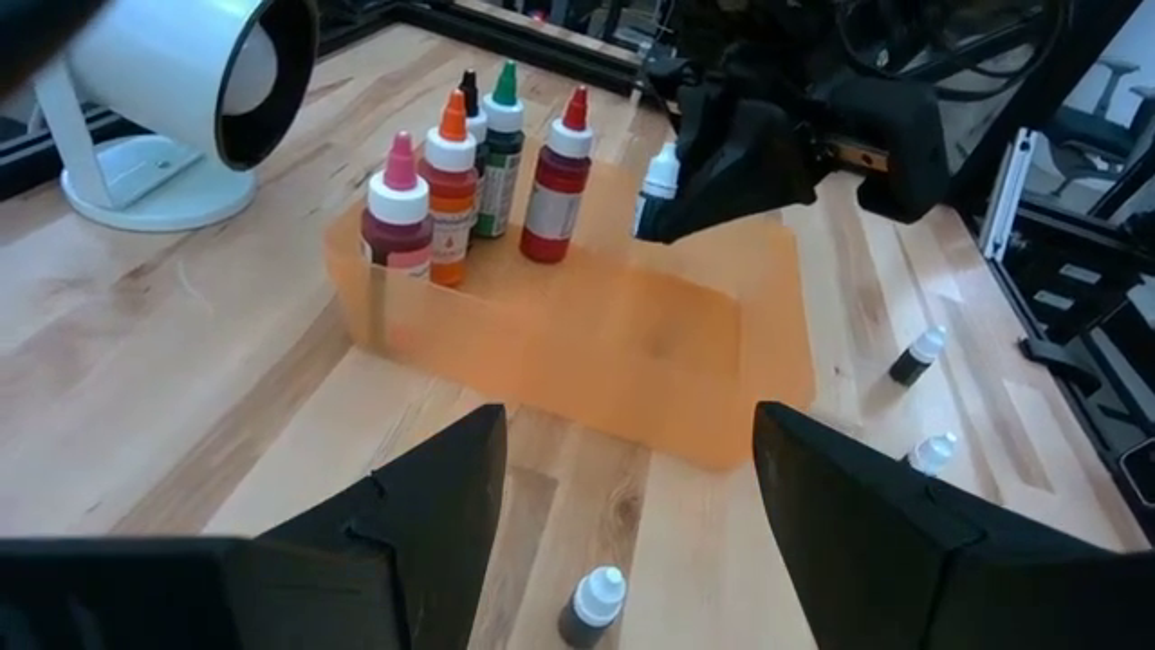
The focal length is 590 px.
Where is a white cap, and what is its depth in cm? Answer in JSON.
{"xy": [600, 596], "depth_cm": 21.3}
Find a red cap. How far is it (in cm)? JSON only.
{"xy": [399, 163], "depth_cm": 26.0}
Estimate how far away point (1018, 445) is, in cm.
40.4
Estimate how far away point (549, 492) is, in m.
0.28
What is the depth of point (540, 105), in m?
0.63
